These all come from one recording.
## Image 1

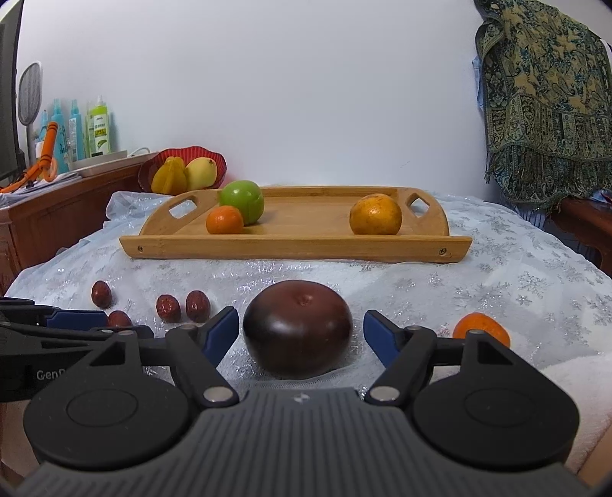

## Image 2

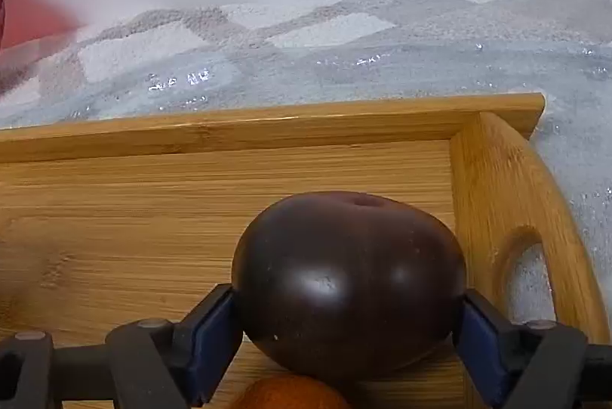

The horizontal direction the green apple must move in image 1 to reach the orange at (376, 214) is right.
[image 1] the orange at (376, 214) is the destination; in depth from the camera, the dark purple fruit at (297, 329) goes farther
